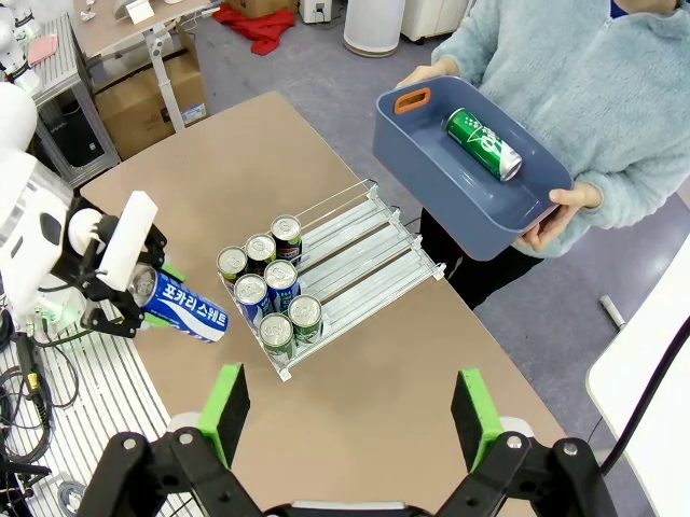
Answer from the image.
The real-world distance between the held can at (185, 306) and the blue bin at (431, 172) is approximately 367 millimeters.
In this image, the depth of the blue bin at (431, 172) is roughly 525 millimeters.
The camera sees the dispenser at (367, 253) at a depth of 784 millimeters.
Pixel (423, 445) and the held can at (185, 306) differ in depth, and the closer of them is the held can at (185, 306).
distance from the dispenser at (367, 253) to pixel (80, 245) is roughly 581 millimeters
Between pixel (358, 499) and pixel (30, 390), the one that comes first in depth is pixel (358, 499).
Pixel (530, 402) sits 669 millimeters from the camera.
